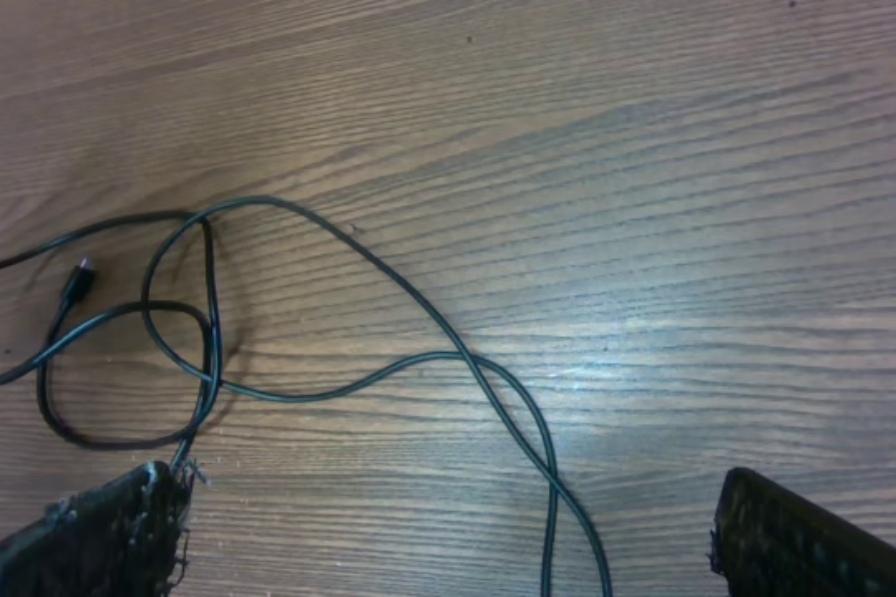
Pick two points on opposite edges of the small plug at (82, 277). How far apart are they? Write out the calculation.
Real size ≈ 2.7 cm
Opposite edges: (70, 300), (90, 264)
Size in pixels = sqrt((90 - 70)^2 + (300 - 264)^2) = 41 px
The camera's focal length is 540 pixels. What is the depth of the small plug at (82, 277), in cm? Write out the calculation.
Depth = focal length * real size / size in pixels = 540 * 2.7 / 41 = 35.6 cm
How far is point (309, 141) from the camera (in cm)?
34.1
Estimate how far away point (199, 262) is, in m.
0.339
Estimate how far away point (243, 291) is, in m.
0.327
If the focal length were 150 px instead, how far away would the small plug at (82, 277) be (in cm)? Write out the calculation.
Depth = focal length * real size / size in pixels = 150 * 2.7 / 41 = 9.9 cm
